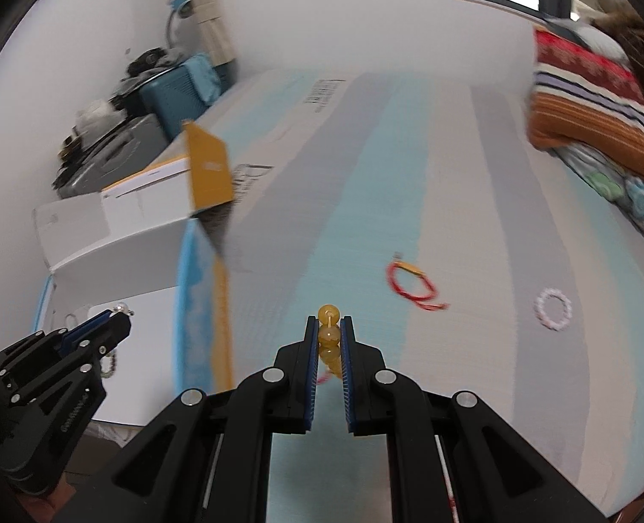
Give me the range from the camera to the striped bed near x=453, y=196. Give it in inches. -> Depth: 17.0 inches.
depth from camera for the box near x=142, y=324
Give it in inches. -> Looks like 13.1 inches.
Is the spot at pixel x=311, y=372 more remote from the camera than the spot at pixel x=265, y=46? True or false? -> false
